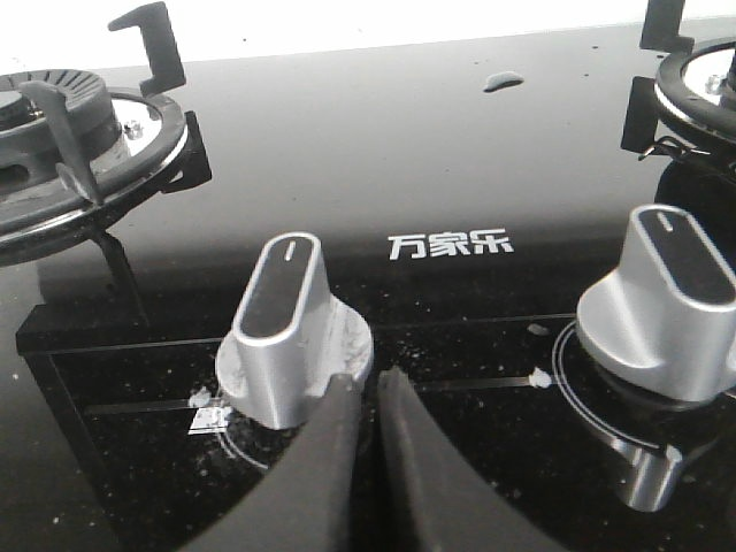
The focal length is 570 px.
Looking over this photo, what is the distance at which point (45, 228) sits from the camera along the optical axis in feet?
0.841

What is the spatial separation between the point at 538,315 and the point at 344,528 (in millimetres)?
136

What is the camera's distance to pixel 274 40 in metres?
0.545

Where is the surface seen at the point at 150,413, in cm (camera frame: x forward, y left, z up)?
(16.8, 6.4, -4.7)

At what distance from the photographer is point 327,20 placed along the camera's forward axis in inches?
21.26

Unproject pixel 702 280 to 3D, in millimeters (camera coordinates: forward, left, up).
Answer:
(135, -78, -6)

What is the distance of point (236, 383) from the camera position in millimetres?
151

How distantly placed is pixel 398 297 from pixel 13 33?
0.527 metres

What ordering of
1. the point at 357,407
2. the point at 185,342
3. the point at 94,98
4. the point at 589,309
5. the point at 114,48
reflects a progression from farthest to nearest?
the point at 114,48 > the point at 94,98 > the point at 185,342 > the point at 589,309 > the point at 357,407

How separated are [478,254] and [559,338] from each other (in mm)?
51

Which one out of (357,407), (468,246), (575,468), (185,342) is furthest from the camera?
(468,246)

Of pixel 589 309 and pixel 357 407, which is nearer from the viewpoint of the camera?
pixel 357 407

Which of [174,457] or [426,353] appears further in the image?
[426,353]

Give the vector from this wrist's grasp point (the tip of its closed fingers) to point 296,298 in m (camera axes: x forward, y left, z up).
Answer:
(0.025, 0.018, 0.022)

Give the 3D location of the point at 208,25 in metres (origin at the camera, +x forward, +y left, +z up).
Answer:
(0.540, 0.151, 0.215)

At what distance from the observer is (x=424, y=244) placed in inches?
8.95

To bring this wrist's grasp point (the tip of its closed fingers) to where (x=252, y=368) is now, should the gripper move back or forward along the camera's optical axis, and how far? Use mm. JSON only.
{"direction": "forward", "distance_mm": 19}

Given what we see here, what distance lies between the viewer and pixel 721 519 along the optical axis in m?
0.126

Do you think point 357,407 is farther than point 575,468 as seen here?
No

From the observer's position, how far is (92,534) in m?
0.139

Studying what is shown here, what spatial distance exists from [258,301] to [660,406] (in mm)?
109

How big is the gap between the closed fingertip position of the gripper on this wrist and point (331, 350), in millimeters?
38

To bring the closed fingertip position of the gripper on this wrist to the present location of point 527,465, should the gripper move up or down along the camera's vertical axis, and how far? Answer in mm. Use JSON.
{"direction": "down", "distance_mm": 20}

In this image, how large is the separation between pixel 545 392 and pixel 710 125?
0.185m

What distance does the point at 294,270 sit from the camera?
15.0 centimetres

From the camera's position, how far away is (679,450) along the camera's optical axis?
0.141 meters

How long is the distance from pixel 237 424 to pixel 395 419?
0.083m
